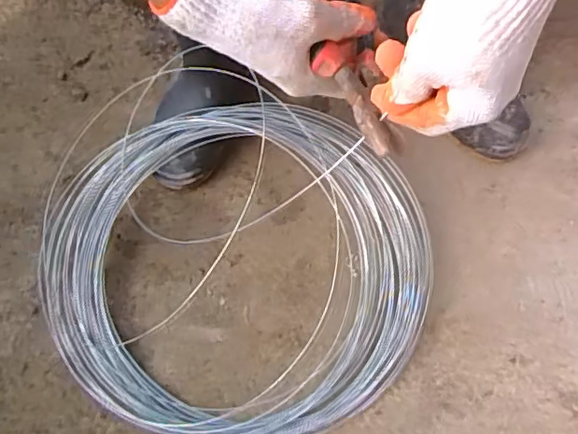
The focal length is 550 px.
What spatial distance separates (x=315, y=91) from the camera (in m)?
0.43

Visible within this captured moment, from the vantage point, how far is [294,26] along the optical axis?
374mm

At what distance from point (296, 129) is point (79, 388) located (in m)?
0.42

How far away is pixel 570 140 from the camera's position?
2.525 ft

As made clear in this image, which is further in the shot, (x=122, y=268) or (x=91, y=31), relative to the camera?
(x=91, y=31)

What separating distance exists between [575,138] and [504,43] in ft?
1.79

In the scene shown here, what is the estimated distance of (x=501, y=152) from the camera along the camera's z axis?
0.72 meters

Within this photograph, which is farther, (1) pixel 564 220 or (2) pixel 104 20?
(2) pixel 104 20

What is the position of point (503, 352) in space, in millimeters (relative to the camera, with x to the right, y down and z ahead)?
(268, 169, 683)

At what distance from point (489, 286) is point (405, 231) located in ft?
0.43

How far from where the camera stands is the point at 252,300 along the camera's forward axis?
0.71m

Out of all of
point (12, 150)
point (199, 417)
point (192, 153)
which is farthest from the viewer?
point (12, 150)

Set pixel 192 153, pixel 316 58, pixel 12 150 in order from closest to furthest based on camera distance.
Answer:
pixel 316 58
pixel 192 153
pixel 12 150

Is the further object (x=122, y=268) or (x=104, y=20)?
(x=104, y=20)

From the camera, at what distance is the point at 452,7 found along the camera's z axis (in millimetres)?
308

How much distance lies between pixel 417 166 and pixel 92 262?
443 mm

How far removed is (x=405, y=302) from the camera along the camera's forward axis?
68.3 centimetres

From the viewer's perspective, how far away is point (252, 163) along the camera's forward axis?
30.34 inches

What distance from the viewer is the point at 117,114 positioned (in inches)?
31.28

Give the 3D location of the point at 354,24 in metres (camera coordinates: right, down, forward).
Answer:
(0.049, -0.143, 0.407)

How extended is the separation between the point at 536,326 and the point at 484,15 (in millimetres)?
511

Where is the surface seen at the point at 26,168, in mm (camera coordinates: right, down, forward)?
(-368, -68, 781)

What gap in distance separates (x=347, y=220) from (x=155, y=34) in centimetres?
42.3
